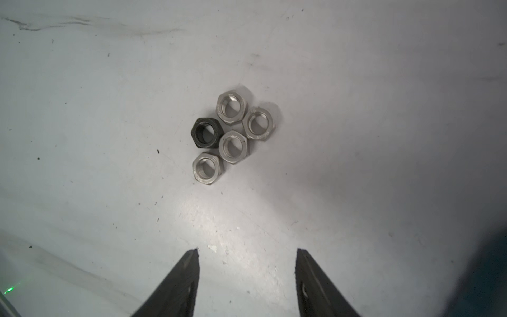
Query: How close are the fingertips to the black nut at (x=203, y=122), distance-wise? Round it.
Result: The black nut at (x=203, y=122) is 10 cm away.
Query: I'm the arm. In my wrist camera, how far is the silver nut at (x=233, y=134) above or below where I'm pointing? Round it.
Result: Move 4 cm up.
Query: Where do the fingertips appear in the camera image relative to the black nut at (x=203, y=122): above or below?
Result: The fingertips appear below the black nut at (x=203, y=122) in the camera image.
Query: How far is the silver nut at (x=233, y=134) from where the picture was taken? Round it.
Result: About 14 cm from the camera.
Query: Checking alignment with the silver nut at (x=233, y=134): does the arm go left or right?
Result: Easy: left.
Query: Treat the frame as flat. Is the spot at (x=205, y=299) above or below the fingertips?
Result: In the frame, the spot at (x=205, y=299) is below the fingertips.
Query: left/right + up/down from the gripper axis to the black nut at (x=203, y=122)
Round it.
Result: It's 4 cm left and 5 cm up in the gripper's frame.
